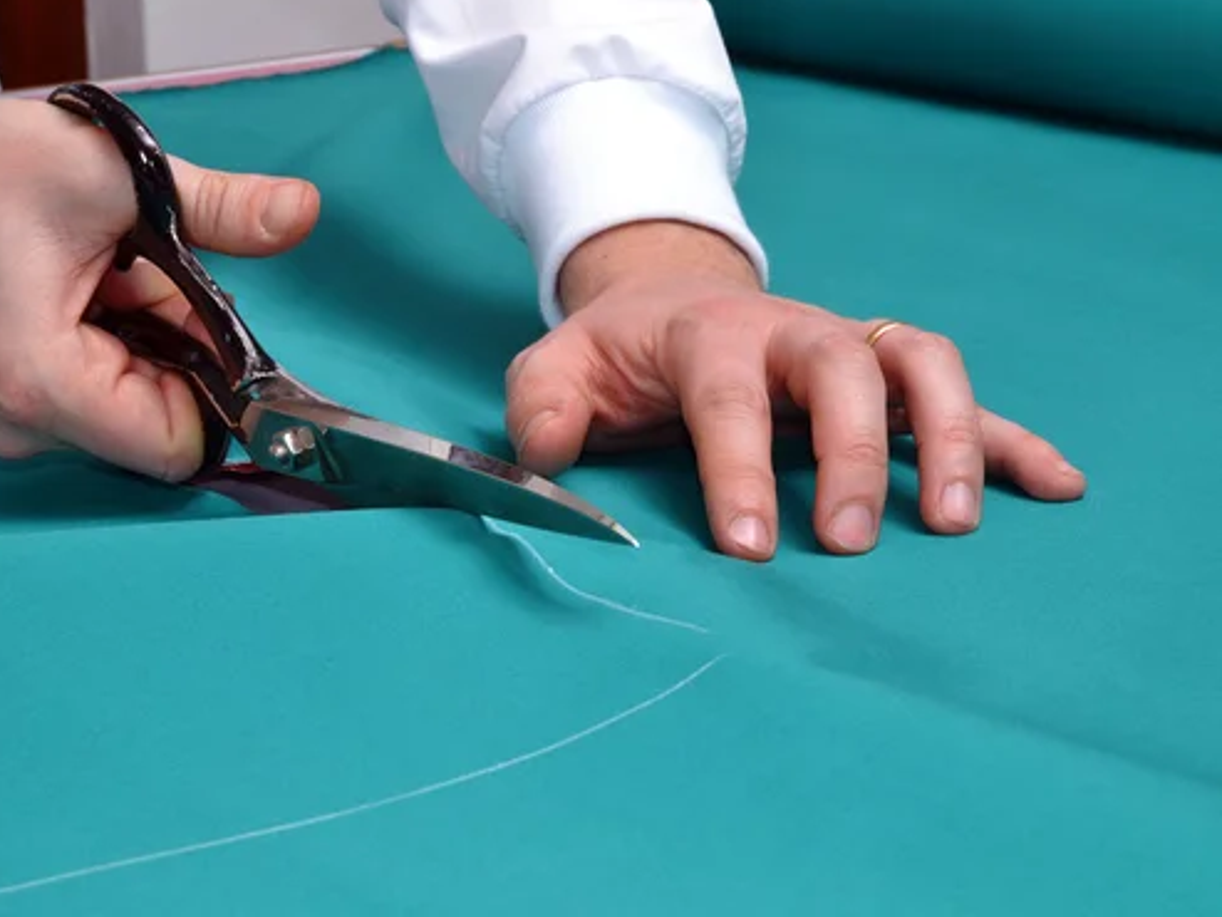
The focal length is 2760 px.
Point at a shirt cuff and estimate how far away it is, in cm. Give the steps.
Location: (618, 172)
Edges: (501, 187), (734, 154)
Apparent size = sqrt((734 - 501)^2 + (187 - 154)^2) = 235 px
Actual size ≈ 9.1 cm
Depth = focal length * actual size / apparent size = 2760 * 9.1 / 235 = 106.9 cm
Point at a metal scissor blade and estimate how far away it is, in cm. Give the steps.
Location: (410, 472)
Edges: (246, 427), (633, 541)
Apparent size = sqrt((633 - 246)^2 + (541 - 427)^2) = 403 px
Actual size ≈ 12.0 cm
Depth = focal length * actual size / apparent size = 2760 * 12.0 / 403 = 82.2 cm
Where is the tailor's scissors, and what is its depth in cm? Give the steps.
Location: (288, 407)
Edges: (50, 100), (635, 541)
Apparent size = sqrt((635 - 50)^2 + (541 - 100)^2) = 733 px
Actual size ≈ 22.3 cm
Depth = focal length * actual size / apparent size = 2760 * 22.3 / 733 = 84.0 cm
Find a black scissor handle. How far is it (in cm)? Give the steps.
Location: (169, 231)
Edges: (83, 83), (254, 382)
Apparent size = sqrt((254 - 83)^2 + (382 - 83)^2) = 344 px
Actual size ≈ 10.9 cm
Depth = focal length * actual size / apparent size = 2760 * 10.9 / 344 = 87.5 cm
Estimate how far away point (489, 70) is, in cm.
113.8
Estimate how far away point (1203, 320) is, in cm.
107.7
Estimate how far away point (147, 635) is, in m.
0.733
